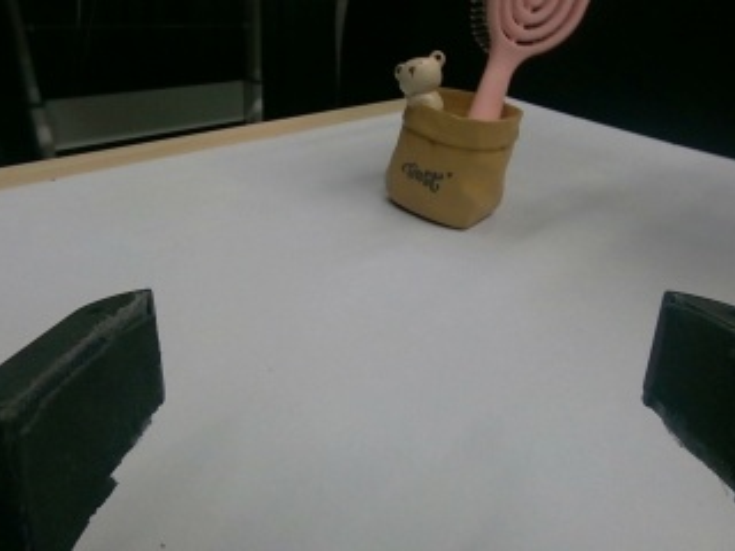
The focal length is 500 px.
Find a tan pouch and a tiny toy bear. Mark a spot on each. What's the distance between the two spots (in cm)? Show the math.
Tan pouch: pixel (451, 154), depth ≈ 31.8 cm
Tiny toy bear: pixel (421, 72), depth ≈ 31.5 cm
Gap across the image ≈ 5.5 cm
Depth gap = 31.8 - 31.5 = 0.3 cm
Total distance = sqrt(gap across the image^2 + depth gap^2) = sqrt(5.5^2 + 0.3^2) = 5.5 cm
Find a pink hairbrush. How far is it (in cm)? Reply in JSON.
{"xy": [522, 28], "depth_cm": 32.1}
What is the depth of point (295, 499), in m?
0.162
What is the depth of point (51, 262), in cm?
26.5
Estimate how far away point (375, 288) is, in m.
0.276
